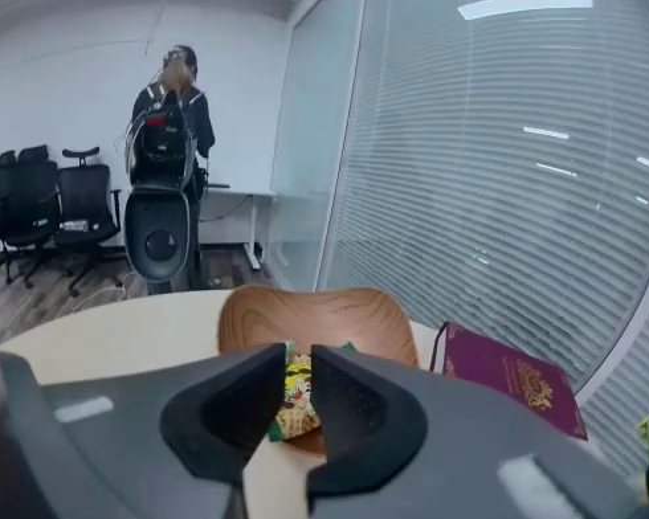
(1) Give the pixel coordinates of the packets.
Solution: (297,392)
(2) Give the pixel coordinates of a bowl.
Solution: (322,307)
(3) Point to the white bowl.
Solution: not in this picture
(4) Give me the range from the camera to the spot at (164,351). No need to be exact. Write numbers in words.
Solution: eight inches
